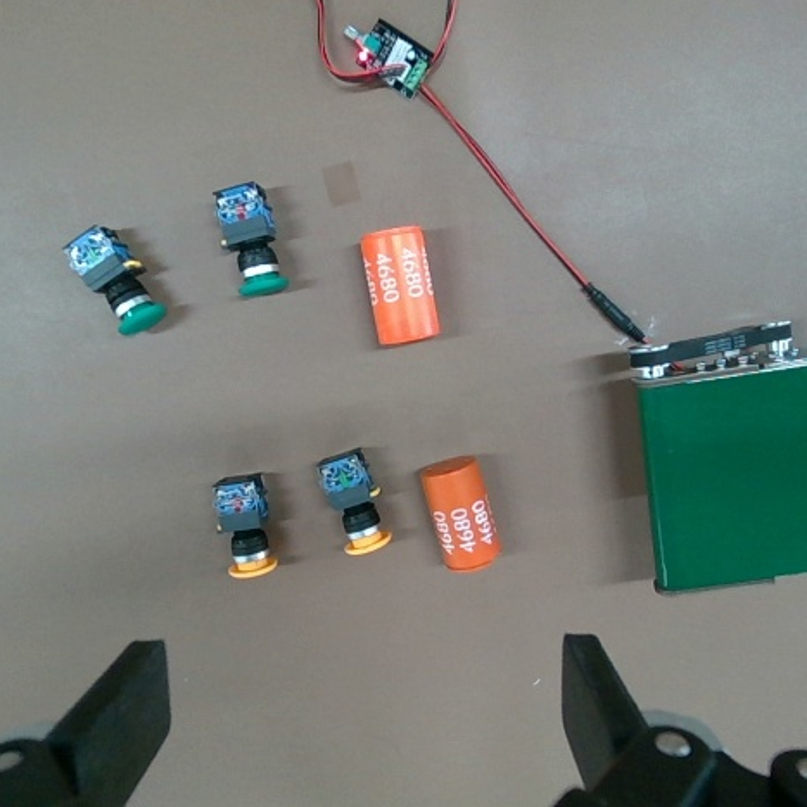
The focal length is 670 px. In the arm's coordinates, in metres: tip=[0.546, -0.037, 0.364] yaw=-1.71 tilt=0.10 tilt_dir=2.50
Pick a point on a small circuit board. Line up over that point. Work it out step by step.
Small circuit board: at (391, 56)
Spot straight below the gripper: (421, 395)
Offset right in the picture: about -0.018 m
Offset up in the picture: about 0.251 m
Picture right, in the arm's axes = (cos(yaw), sin(yaw)) = (cos(-1.71), sin(-1.71)) = (-0.139, -0.990)
Picture up, in the arm's axes = (-sin(yaw), cos(yaw)) = (0.990, -0.139)
Move = offset right * picture right + offset up * picture up = -0.018 * (-0.139, -0.990) + 0.251 * (0.990, -0.139) = (0.251, -0.017) m
New position = tip + move = (0.546, -0.037) + (0.251, -0.017) = (0.797, -0.054) m
Length of the move = sqrt(0.251^2 + (-0.017)^2) = 0.252 m
Lined up already (within 0.02 m)? 0.252 >= 0.02, so no
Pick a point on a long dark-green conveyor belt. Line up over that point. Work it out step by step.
Long dark-green conveyor belt: at (804, 463)
Spot straight below the gripper: (421, 395)
Offset right in the picture: about 0.265 m
Offset up in the picture: about -0.037 m
Picture right, in the arm's axes = (cos(yaw), sin(yaw)) = (cos(-1.71), sin(-1.71)) = (-0.139, -0.990)
Picture up, in the arm's axes = (-sin(yaw), cos(yaw)) = (0.990, -0.139)
Move = offset right * picture right + offset up * picture up = 0.265 * (-0.139, -0.990) + (-0.037) * (0.990, -0.139) = (-0.073, -0.257) m
New position = tip + move = (0.546, -0.037) + (-0.073, -0.257) = (0.473, -0.294) m
Length of the move = sqrt((-0.073)^2 + (-0.257)^2) = 0.267 m
Lined up already (within 0.02 m)? 0.267 >= 0.02, so no
